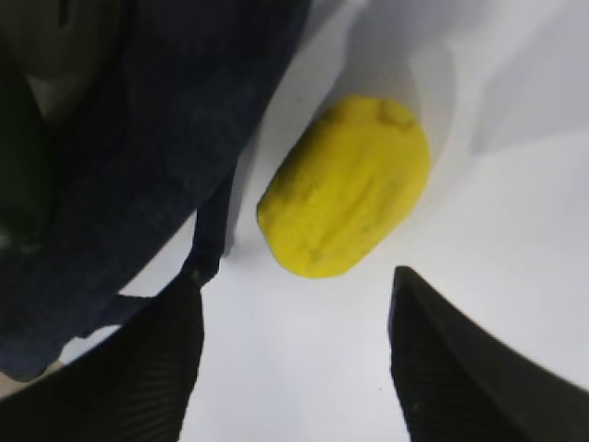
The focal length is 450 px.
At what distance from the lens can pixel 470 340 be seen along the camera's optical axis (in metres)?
0.083

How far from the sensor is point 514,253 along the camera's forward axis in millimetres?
174

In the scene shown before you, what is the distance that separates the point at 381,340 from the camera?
21.9 cm

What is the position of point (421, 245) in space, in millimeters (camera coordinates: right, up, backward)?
(54, -18, -194)

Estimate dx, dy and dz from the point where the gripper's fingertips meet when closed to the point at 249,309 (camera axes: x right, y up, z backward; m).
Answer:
(-0.026, -0.036, -0.141)

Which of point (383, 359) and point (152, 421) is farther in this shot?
point (383, 359)

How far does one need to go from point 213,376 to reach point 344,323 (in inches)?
4.54

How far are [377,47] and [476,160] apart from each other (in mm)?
59

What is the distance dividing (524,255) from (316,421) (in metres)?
0.153

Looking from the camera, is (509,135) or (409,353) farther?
(509,135)

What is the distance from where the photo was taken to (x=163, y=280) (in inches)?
11.72

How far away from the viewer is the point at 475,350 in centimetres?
7.9

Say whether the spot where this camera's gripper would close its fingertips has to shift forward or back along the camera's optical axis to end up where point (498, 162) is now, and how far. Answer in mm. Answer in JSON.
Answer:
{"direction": "forward", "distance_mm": 47}

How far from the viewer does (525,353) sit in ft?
0.597

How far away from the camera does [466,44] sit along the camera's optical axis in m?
0.164

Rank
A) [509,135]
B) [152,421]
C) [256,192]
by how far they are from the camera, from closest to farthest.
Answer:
[152,421]
[509,135]
[256,192]

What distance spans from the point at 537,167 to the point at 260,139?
0.404 feet

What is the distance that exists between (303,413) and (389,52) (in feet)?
0.657

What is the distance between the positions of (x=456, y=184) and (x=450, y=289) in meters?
0.046

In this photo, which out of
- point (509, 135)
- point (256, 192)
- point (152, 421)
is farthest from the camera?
point (256, 192)

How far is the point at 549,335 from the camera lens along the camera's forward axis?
175 mm

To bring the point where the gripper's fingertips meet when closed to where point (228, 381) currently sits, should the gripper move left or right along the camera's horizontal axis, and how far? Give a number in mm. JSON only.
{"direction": "left", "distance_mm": 42}

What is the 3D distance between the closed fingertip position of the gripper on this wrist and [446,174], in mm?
93

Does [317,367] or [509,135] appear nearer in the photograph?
[509,135]

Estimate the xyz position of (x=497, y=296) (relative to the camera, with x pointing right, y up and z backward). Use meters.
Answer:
(0.080, -0.037, -0.182)

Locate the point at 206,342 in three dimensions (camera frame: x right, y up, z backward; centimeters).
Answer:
(-5.8, -8.8, -29.0)

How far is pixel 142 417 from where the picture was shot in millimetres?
76
